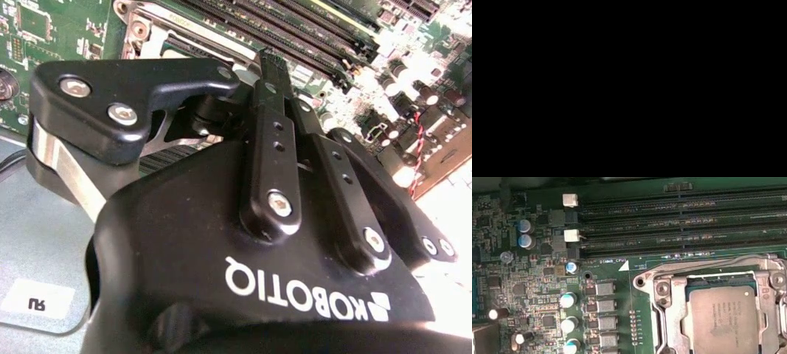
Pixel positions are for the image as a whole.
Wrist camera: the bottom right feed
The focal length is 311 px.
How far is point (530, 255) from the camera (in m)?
0.19
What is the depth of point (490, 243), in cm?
18.9
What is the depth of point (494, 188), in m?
0.19
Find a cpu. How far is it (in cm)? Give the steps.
Position in the image: (724, 324)
Endpoints: (684, 327), (758, 320)
Span in pixels = √((758 − 684)² + (327 − 320)²) = 74 px
Physical span ≈ 4.3 cm
Depth = focal length × physical span / span in pixels = 311 × 4.3 / 74 = 18.1 cm
